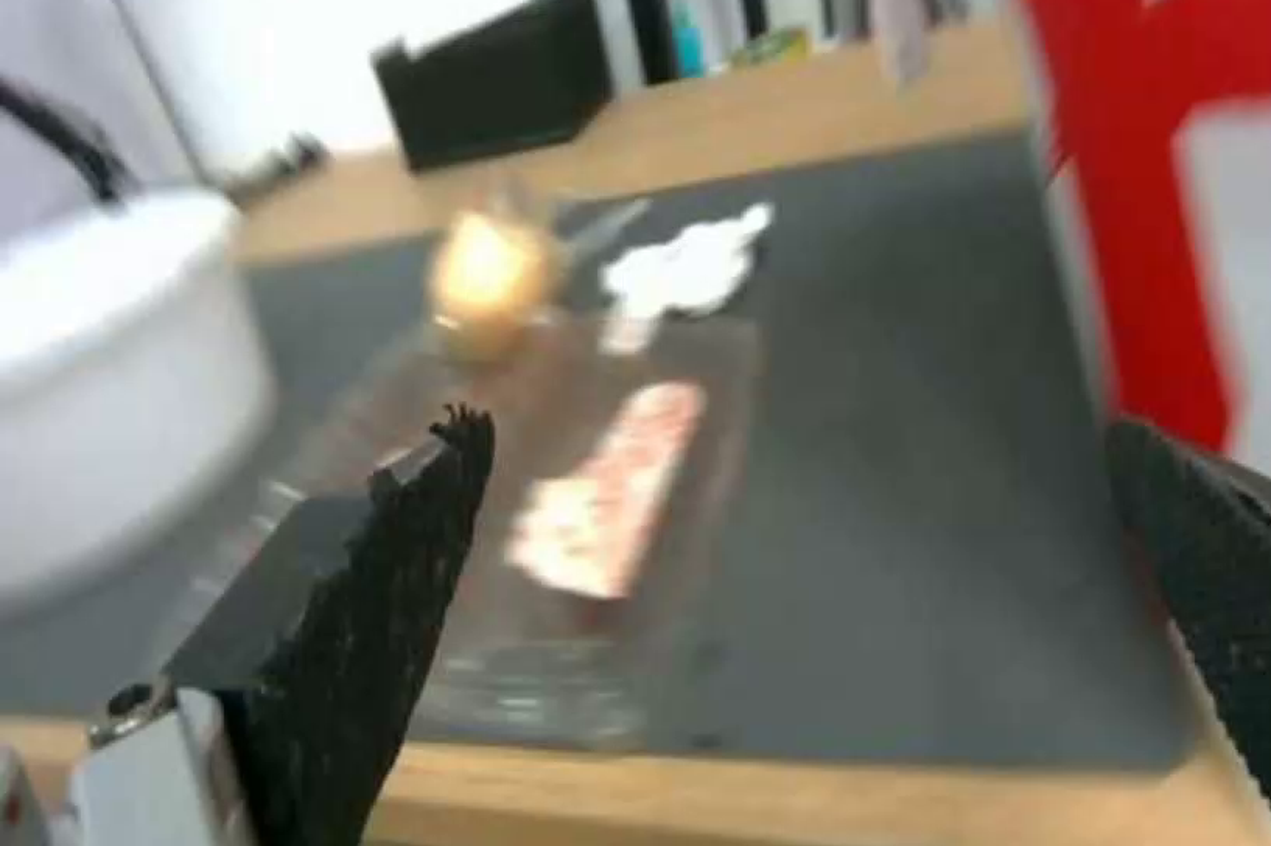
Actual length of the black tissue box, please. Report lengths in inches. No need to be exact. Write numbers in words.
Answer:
nine inches
